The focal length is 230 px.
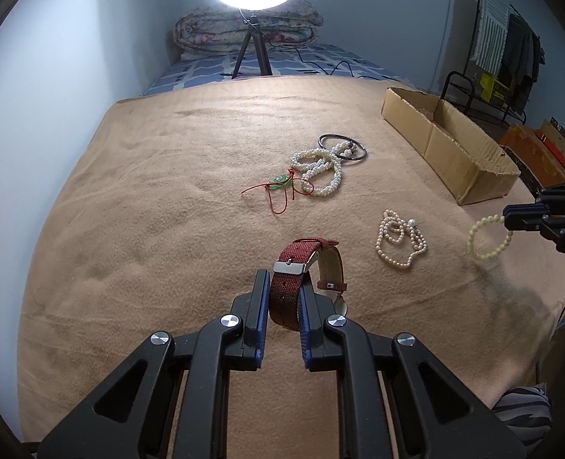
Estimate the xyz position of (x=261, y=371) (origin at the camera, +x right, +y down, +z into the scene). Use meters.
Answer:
(-0.015, 0.103, 0.142)

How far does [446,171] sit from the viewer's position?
0.833ft

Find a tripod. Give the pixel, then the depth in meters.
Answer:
(261, 52), 0.462 meters

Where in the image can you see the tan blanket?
[162, 215]

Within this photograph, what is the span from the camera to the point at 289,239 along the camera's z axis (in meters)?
0.209

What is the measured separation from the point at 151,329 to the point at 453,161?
38.6 centimetres

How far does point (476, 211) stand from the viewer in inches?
9.34

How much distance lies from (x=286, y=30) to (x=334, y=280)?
3.974ft

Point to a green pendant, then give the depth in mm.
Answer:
(280, 184), 249 mm

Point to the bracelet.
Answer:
(488, 237)

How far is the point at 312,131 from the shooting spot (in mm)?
329

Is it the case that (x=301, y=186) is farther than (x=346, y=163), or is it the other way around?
(x=346, y=163)

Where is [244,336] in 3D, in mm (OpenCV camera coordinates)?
(-14, 39, 76)

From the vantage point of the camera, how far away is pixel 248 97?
0.415 metres

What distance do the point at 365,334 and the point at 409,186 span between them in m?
0.247

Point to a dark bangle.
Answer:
(342,148)

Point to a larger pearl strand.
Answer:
[321,168]

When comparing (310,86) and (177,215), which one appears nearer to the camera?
(177,215)

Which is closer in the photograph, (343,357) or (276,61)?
(343,357)

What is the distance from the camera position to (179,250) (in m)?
0.199

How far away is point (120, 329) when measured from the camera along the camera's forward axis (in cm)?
14.8

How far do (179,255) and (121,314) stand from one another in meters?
0.081

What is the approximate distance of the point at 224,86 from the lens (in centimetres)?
46.3
